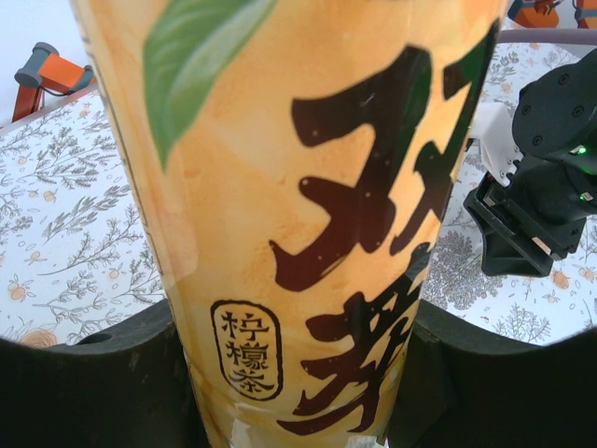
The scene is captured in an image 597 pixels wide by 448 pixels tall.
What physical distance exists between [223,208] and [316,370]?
4.3cm

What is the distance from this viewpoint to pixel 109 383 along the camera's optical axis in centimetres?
6.2

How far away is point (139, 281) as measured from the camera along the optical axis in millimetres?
387

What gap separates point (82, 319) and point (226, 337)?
1.170 ft

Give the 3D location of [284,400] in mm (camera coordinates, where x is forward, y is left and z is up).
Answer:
(87, 2, -42)

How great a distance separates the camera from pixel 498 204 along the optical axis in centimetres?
31.9

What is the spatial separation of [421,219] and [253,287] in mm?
34

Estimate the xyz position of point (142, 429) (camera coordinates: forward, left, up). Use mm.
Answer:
(74, 31, -42)

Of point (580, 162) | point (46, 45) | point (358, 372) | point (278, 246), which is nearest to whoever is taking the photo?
point (278, 246)

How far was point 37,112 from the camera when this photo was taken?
502mm

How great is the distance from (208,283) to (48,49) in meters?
0.56

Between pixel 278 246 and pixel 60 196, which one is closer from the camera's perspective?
pixel 278 246

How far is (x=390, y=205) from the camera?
0.205 feet

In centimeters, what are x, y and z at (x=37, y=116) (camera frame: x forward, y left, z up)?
(49.1, 34.9, 14.7)

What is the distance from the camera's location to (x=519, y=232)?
32.6 cm

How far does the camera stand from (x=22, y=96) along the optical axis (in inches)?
19.26

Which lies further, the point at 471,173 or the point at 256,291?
the point at 471,173

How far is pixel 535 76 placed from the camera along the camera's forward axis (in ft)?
1.94

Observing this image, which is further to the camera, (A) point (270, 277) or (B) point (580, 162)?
(B) point (580, 162)

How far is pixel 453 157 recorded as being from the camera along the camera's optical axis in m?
0.06

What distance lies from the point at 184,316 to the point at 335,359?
3.5 centimetres

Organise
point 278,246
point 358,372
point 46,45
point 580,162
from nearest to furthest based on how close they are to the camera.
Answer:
point 278,246
point 358,372
point 580,162
point 46,45

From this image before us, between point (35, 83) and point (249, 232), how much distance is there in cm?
58.2
